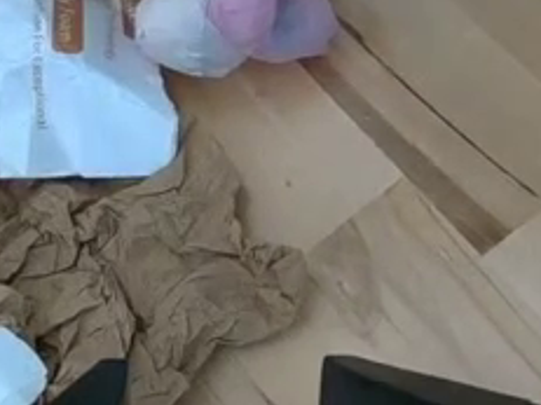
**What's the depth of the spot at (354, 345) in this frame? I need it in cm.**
about 21.3cm

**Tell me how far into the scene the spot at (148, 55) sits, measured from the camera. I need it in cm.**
about 23.4cm

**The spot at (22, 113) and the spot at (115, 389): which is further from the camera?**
the spot at (22, 113)

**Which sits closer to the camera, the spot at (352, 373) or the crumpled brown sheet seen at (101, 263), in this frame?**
the spot at (352, 373)

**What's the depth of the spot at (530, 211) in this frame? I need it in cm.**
about 21.5cm

